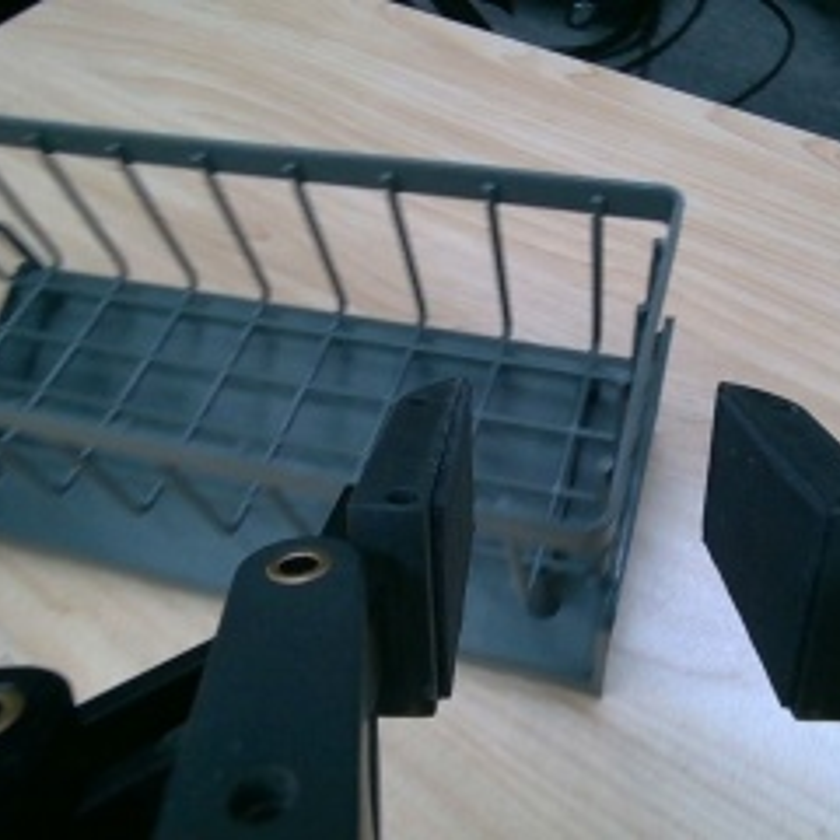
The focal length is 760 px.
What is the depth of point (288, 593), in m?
0.066
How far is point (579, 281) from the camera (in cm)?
29.9
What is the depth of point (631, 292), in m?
0.294
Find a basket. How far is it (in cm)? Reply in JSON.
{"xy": [120, 316], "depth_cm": 25.5}
